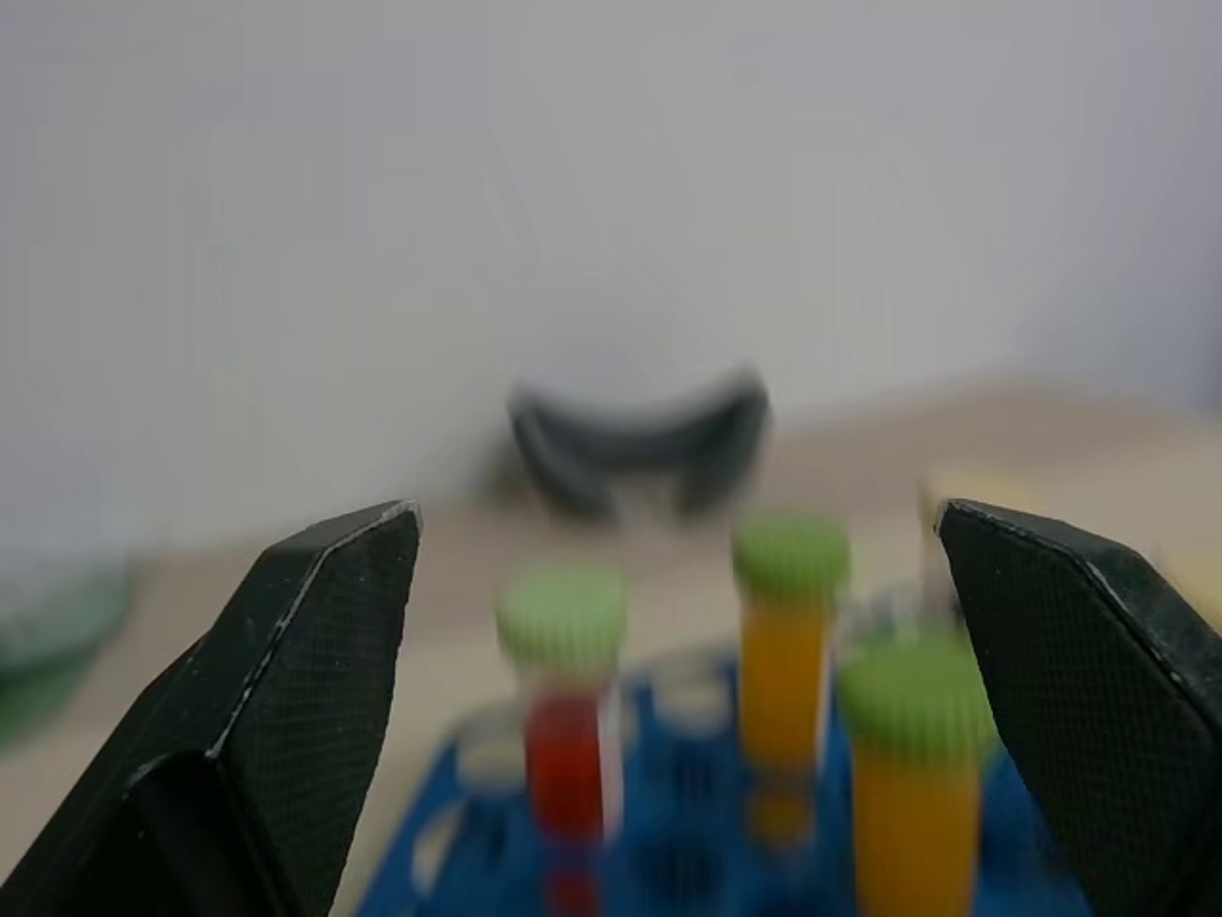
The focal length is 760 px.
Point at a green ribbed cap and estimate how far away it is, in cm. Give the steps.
Position in the image: (913, 702)
Endpoints: (899, 641), (930, 765)
Size in pixels = sqrt((930 - 899)**2 + (765 - 641)**2) = 128 px
True size ~ 2.7 cm
Depth = focal length * true size / size in pixels = 760 * 2.7 / 128 = 16.0 cm
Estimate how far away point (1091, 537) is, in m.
0.08
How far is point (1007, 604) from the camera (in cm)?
8.4
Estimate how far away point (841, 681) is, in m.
0.17
